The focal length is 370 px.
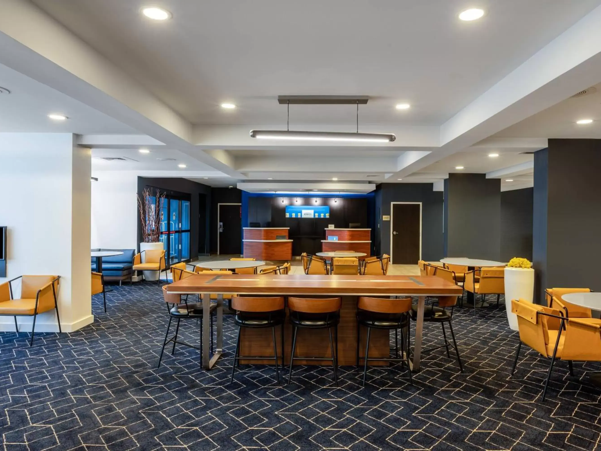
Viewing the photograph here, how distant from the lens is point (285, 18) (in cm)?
249

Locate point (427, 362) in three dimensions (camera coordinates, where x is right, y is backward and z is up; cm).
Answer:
(149, -430, -160)

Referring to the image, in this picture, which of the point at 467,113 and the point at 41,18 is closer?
the point at 41,18

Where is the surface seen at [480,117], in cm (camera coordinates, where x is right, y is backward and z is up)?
(198, -400, 118)

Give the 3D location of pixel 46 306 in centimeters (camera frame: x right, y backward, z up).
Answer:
(-359, -534, -114)

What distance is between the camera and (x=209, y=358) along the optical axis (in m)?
4.27

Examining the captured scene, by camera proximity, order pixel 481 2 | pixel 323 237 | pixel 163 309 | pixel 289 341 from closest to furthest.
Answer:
pixel 481 2, pixel 289 341, pixel 163 309, pixel 323 237

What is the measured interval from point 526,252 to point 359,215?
6.91 metres

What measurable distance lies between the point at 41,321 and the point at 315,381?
172 inches

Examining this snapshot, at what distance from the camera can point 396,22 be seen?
2.52m

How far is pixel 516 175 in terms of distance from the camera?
9.26 metres

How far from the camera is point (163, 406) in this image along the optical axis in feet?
10.8

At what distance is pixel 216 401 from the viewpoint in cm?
341

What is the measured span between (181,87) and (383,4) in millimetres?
2387

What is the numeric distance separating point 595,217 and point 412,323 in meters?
3.27

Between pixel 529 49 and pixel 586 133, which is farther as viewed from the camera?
pixel 586 133

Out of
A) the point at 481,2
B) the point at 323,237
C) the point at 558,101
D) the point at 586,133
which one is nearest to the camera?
the point at 481,2

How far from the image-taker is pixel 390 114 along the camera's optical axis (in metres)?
4.84

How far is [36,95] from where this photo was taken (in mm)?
3997

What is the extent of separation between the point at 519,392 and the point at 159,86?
15.5 ft

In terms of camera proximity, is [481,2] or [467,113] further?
[467,113]

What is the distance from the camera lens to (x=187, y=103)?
443 cm

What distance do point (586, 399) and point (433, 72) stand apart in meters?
3.34
